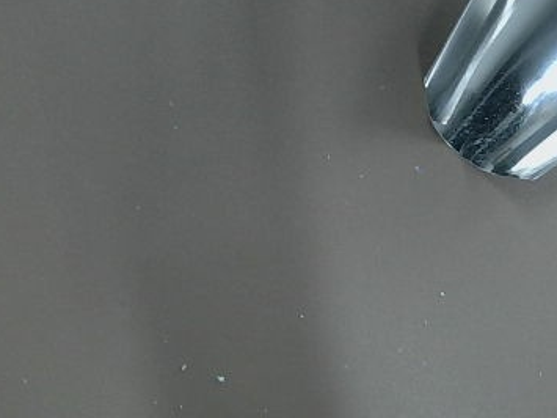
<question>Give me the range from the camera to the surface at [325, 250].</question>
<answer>0.365 meters</answer>
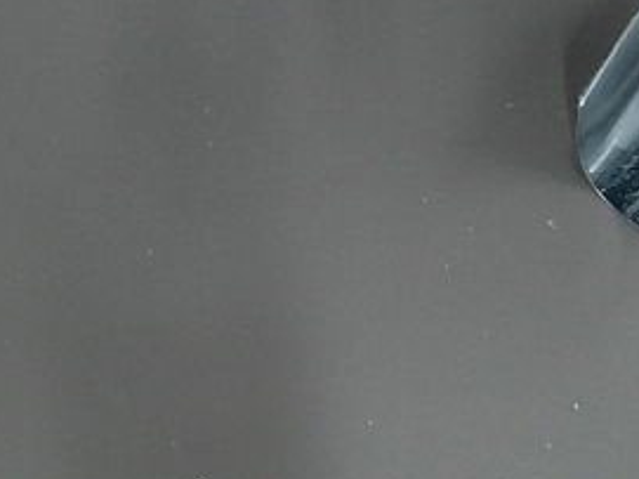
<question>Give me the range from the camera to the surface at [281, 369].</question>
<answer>0.386 meters</answer>
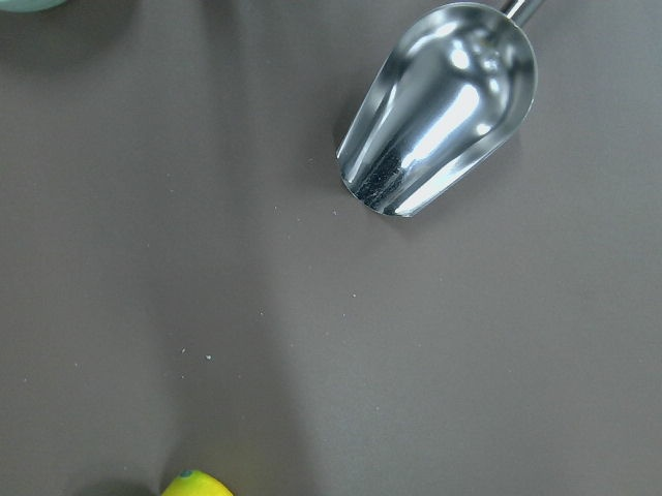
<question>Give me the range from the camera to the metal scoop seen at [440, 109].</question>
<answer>0.330 meters</answer>
